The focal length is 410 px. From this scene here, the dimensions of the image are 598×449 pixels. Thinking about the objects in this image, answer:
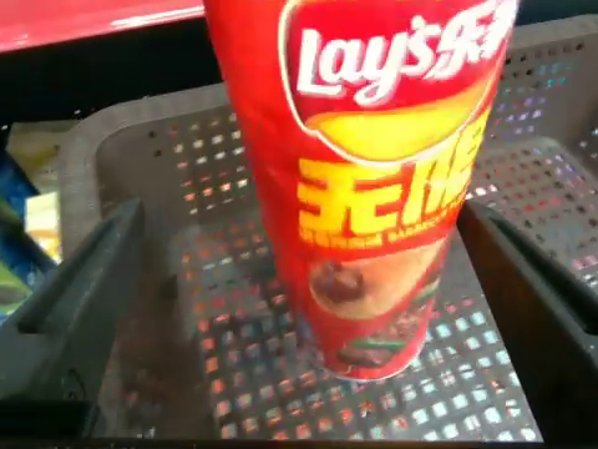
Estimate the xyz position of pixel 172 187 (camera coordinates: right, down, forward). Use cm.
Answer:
(-7.2, -2.1, 22.7)

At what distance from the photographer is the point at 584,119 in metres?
0.300

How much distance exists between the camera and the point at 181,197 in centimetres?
23.4

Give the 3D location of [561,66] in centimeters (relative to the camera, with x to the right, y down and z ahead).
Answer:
(16.7, -10.1, 26.8)

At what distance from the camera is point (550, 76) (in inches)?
10.70

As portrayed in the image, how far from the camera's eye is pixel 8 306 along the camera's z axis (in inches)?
17.96

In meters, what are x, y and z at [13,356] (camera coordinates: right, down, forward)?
(-0.048, 0.022, 0.065)

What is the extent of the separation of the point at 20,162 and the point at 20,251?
0.109 metres

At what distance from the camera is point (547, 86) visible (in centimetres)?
27.8

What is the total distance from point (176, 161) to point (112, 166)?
0.034 meters

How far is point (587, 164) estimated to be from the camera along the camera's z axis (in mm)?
304

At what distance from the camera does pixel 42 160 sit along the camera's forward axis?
479mm

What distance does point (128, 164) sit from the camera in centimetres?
20.6

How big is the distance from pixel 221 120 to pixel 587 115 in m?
0.259

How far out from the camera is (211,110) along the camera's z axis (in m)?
0.208

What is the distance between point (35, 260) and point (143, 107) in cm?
36.9

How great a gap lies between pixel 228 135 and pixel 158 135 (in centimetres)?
3.7
